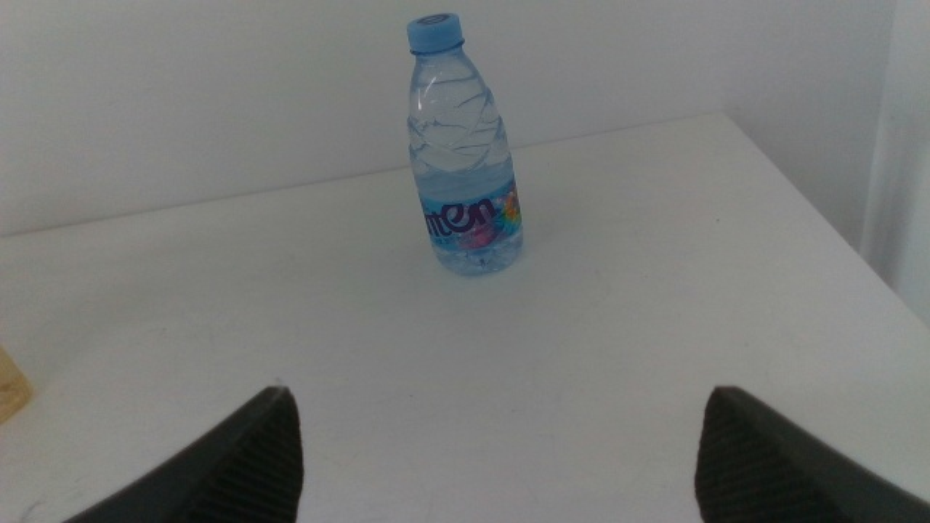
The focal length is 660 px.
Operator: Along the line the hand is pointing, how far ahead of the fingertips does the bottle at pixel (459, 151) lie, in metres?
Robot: about 0.307 m
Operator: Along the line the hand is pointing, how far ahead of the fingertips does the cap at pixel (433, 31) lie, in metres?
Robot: about 0.300 m
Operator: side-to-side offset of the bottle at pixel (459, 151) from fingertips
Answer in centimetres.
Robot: 1.1 cm left
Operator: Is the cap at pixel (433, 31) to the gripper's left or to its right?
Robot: left
